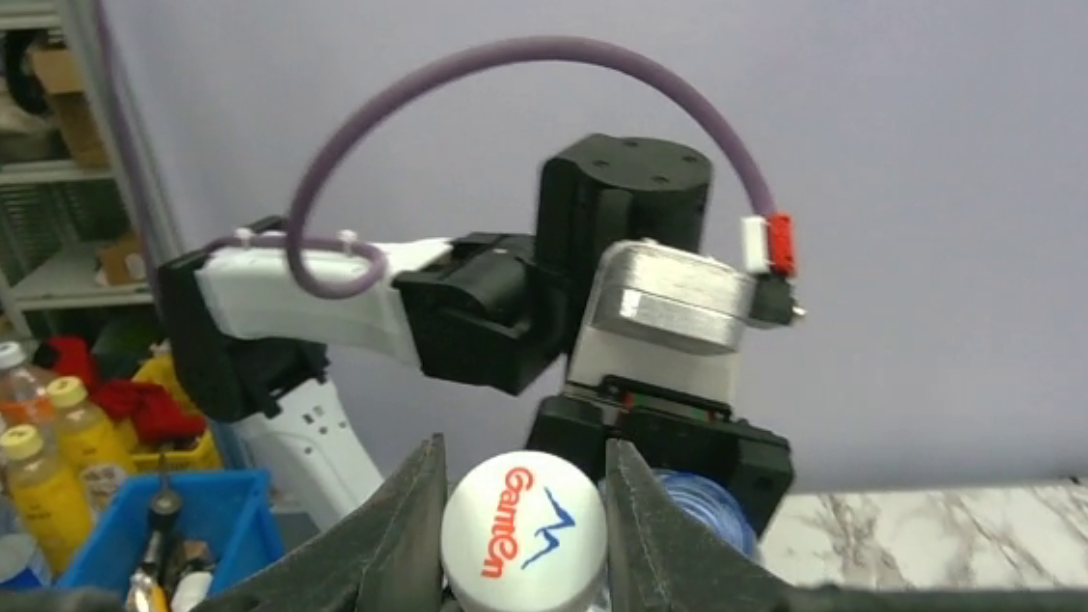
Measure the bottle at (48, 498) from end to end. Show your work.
True size ≈ 12.9 cm
Opposite edges: (9, 429), (78, 549)
Apparent size = sqrt((78 - 9)^2 + (549 - 429)^2) = 138 px
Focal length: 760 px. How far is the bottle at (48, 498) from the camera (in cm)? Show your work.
Depth = focal length * true size / apparent size = 760 * 12.9 / 138 = 71.0 cm
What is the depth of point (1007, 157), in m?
0.72
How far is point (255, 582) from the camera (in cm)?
8.3
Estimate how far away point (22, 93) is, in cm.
188.1
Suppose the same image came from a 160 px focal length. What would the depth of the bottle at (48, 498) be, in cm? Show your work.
Depth = focal length * true size / apparent size = 160 * 12.9 / 138 = 15.0 cm
